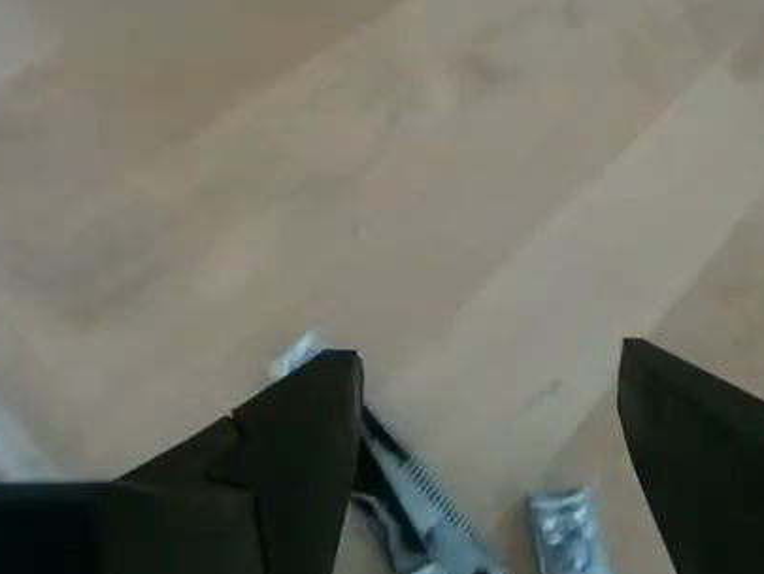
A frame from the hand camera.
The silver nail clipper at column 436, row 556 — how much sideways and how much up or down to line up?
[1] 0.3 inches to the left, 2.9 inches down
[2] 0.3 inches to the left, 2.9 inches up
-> 1
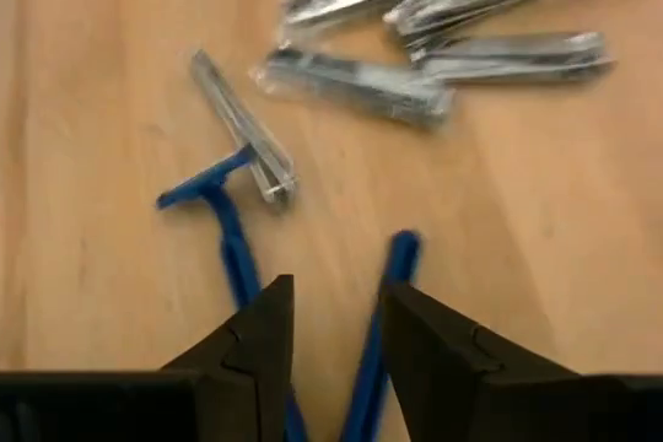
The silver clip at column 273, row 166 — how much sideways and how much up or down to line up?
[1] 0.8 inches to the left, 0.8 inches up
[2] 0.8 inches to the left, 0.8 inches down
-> 1
